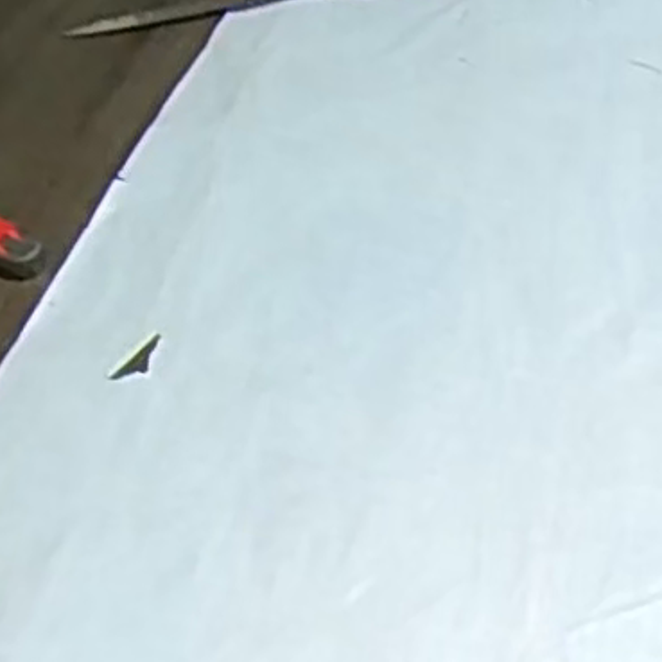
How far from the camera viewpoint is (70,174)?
1.458 feet

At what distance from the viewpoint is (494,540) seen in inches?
12.93

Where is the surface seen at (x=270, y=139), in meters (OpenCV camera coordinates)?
(-0.025, -0.078, 0.445)

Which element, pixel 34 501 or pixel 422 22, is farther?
pixel 422 22

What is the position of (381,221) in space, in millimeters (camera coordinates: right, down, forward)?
(19, -42, 419)

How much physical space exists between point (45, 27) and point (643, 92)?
0.271 metres

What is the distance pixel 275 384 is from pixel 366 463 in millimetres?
44

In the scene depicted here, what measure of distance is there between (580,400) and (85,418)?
0.163 m

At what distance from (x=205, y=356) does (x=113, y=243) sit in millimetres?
64

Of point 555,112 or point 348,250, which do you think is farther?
point 555,112

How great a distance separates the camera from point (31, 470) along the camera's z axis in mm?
346

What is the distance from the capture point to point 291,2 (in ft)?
1.657

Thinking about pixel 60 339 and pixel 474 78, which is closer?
pixel 60 339

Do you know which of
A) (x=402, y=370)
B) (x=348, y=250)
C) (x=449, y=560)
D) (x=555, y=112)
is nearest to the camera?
(x=449, y=560)

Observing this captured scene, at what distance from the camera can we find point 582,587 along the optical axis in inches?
12.50

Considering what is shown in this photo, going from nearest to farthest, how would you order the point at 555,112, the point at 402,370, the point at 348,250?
the point at 402,370 → the point at 348,250 → the point at 555,112

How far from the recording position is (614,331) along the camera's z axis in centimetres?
38.0

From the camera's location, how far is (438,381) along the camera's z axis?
36.7cm

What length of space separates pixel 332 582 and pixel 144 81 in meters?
0.255

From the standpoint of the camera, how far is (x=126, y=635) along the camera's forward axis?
30.8 cm

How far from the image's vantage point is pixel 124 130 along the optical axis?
0.459 meters

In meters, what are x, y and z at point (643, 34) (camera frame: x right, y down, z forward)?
(0.144, -0.137, 0.488)

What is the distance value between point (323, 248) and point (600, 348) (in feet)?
0.362
